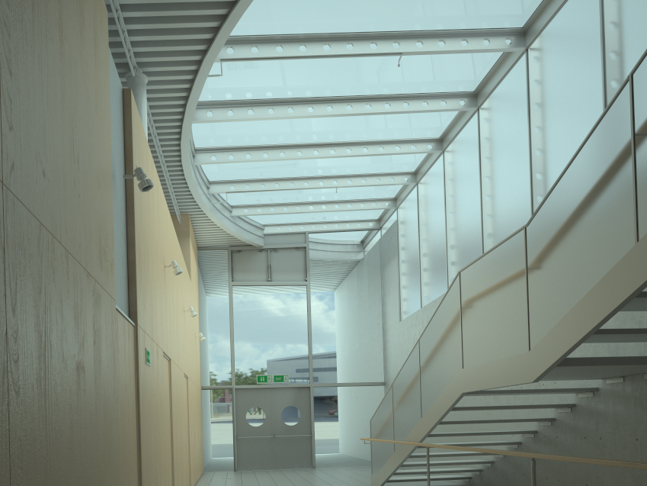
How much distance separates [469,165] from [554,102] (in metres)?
2.86

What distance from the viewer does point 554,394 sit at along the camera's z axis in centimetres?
775

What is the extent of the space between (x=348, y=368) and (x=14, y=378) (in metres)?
14.5

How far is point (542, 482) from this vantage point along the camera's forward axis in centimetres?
780

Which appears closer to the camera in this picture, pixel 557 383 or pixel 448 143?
pixel 557 383

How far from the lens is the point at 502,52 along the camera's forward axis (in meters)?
9.95

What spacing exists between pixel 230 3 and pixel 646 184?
4.87 metres

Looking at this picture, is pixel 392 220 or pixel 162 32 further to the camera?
pixel 392 220

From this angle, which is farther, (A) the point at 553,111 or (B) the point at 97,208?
(A) the point at 553,111

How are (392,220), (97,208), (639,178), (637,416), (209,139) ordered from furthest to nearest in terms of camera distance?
(392,220)
(209,139)
(637,416)
(97,208)
(639,178)

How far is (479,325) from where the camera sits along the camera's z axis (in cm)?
620

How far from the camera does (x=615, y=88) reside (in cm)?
723

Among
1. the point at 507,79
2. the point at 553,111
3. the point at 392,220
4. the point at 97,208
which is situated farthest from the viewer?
the point at 392,220

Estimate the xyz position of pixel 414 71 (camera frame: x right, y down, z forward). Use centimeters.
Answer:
(128, -232, 1018)

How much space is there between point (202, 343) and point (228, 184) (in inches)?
176

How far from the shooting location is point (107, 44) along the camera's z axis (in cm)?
507

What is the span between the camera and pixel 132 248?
19.1 feet

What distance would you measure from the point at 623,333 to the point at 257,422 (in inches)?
495

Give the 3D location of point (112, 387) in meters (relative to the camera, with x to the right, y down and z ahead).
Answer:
(-1.43, 0.95, 4.27)

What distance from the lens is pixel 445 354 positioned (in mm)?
7135

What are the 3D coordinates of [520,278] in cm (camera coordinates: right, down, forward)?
(160, 29, 539)

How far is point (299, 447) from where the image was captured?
51.9 feet

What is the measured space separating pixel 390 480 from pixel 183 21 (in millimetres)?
6951
